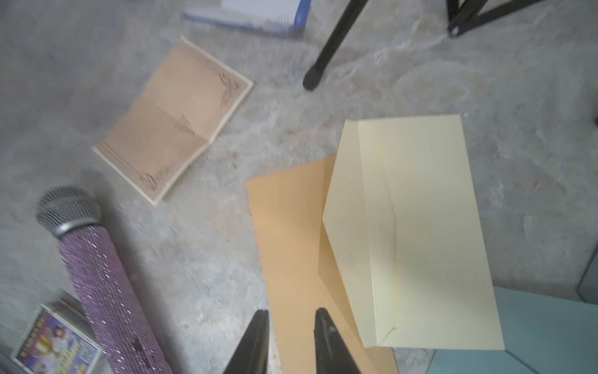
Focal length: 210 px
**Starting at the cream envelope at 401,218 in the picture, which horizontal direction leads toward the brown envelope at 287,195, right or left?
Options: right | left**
left

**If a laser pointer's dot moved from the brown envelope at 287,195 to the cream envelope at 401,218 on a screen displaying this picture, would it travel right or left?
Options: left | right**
right

